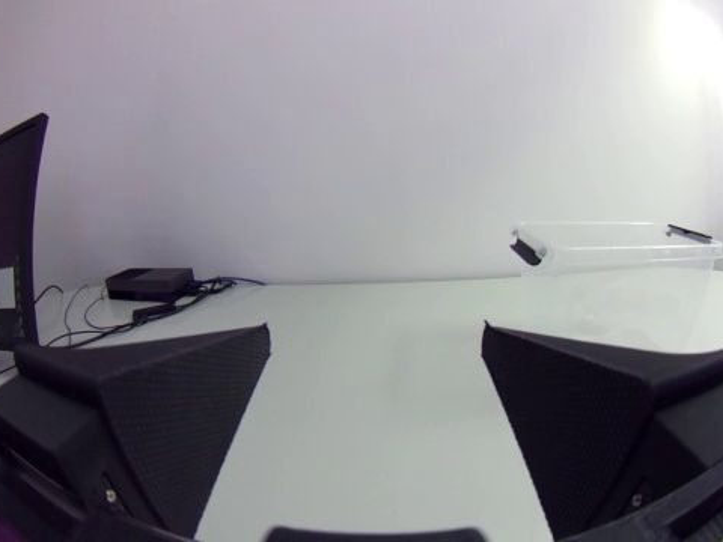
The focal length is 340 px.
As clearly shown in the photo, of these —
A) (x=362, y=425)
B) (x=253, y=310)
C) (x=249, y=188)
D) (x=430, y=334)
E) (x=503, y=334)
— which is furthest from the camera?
(x=249, y=188)

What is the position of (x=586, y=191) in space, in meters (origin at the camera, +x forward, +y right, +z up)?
(0.706, 0.565, 0.190)

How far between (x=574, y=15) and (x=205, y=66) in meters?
0.97

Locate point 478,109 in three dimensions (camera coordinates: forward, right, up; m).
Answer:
(0.678, 0.263, 0.364)

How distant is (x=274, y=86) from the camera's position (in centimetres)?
69.8

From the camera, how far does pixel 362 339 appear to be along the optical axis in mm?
537

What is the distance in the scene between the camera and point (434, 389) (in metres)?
0.39

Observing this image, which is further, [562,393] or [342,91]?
[342,91]

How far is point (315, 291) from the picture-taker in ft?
2.55

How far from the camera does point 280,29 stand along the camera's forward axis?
650 mm

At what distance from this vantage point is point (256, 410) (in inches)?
14.42

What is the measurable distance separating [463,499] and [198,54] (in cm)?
100.5

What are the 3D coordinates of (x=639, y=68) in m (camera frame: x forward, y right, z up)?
(0.575, 0.765, 0.541)

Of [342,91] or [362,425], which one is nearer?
[362,425]

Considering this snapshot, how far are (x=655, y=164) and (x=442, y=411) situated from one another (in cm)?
90.9

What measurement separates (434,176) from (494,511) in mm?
669

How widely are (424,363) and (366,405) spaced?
4.58 inches

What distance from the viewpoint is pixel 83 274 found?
3.002 ft

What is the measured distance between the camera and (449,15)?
60.9 centimetres

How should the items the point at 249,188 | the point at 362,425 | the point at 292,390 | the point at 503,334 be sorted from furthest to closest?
the point at 249,188 > the point at 292,390 > the point at 362,425 > the point at 503,334

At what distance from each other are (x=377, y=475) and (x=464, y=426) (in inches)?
4.25

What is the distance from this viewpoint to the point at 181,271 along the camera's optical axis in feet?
2.56

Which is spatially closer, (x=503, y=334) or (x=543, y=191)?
(x=503, y=334)
